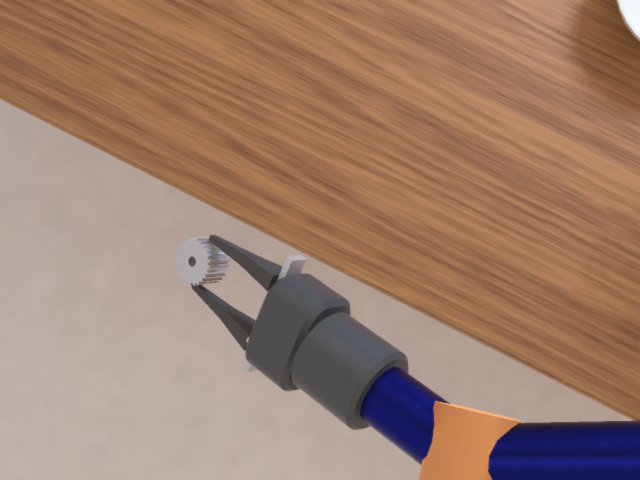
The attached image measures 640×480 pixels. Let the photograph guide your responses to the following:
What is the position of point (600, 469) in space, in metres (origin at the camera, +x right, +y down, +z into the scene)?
(0.154, 0.126, 0.531)

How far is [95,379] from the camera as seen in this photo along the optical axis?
5.141 ft

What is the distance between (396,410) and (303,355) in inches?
2.79

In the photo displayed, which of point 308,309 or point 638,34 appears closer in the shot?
point 308,309

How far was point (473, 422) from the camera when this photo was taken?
21.94 inches

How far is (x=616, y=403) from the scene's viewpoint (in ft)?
3.047

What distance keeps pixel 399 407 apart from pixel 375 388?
0.066ft

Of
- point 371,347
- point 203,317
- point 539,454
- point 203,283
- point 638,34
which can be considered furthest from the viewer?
point 203,317

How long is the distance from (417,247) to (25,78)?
1.386ft

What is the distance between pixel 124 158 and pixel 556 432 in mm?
552

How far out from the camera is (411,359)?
1.574 m

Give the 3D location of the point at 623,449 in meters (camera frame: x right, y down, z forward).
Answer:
(0.166, 0.114, 0.527)

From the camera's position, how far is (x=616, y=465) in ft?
1.730

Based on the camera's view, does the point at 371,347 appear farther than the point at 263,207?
No

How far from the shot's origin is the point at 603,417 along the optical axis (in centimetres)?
156.6

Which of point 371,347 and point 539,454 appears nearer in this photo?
point 539,454

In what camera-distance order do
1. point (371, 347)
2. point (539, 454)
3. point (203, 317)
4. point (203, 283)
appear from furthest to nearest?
1. point (203, 317)
2. point (203, 283)
3. point (371, 347)
4. point (539, 454)

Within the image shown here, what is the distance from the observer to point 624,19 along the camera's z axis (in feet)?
3.047

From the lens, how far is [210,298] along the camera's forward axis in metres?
0.700

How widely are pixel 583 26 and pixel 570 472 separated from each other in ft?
1.855

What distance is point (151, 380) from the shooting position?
1.567m

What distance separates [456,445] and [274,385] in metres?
1.027

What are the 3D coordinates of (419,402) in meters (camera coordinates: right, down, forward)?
(0.060, 0.099, 0.587)
